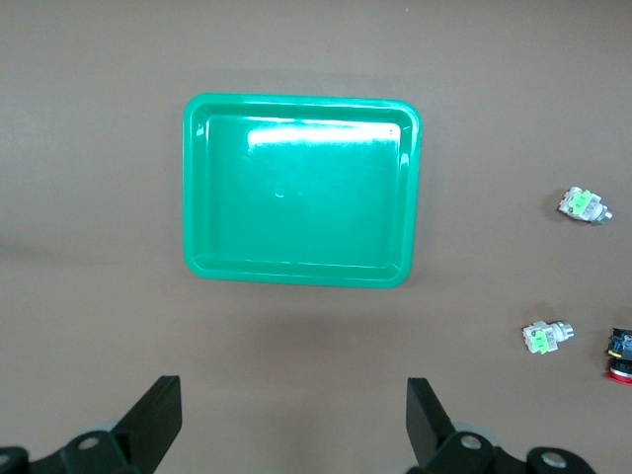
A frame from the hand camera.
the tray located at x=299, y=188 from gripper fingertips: 426 millimeters
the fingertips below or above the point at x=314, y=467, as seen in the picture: above
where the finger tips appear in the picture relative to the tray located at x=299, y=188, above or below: below
